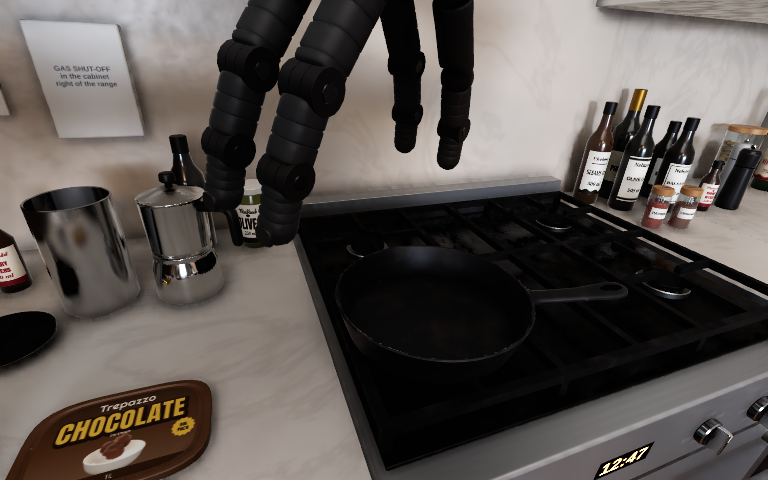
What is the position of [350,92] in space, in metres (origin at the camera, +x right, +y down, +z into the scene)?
(-0.071, -0.314, 0.804)

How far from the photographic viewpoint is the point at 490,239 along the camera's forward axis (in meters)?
0.766

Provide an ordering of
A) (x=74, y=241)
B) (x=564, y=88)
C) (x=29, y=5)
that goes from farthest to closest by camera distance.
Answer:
(x=564, y=88) → (x=29, y=5) → (x=74, y=241)

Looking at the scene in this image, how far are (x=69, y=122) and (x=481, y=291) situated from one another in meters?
0.745

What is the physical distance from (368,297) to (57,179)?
0.622m

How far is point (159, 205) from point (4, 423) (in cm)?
28.5

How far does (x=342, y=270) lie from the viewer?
708 mm

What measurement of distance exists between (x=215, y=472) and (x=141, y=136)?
598 millimetres

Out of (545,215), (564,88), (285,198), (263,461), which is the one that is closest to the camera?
(285,198)

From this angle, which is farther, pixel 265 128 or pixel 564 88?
pixel 564 88

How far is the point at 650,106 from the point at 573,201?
28.2 cm

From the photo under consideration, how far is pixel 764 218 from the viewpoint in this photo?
1.017 m

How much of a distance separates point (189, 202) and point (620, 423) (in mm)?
622

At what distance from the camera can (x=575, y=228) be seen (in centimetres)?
86.1

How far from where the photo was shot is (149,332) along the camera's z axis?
53.4 cm

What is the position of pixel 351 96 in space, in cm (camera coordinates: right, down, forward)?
(-7.0, -30.7, 80.8)

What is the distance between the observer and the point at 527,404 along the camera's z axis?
0.452 metres

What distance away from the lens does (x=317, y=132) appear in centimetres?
13.8

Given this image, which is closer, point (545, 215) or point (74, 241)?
point (74, 241)

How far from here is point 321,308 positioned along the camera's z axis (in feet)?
2.011

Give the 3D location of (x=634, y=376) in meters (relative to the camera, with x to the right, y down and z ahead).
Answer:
(0.331, 0.180, 0.499)

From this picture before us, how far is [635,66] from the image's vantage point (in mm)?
1034

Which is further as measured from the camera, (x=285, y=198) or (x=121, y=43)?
(x=121, y=43)
